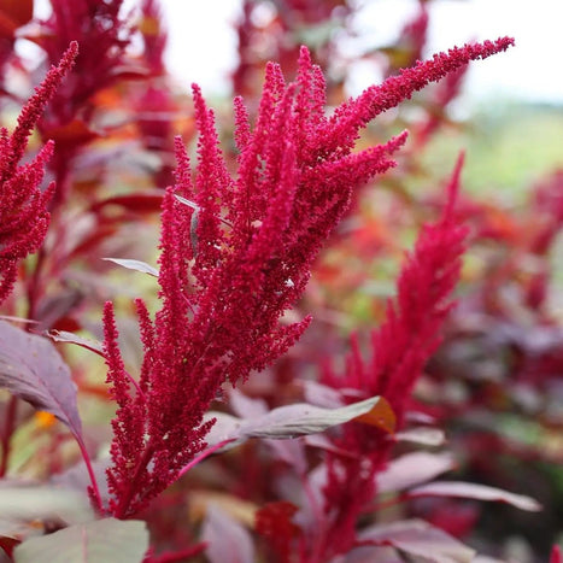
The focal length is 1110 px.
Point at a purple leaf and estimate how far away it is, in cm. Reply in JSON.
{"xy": [286, 421], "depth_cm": 57.2}
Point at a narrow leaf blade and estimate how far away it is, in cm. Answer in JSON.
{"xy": [475, 493], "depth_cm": 69.5}
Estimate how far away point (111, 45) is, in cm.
72.4
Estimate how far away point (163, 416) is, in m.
0.502
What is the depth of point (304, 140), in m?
0.497
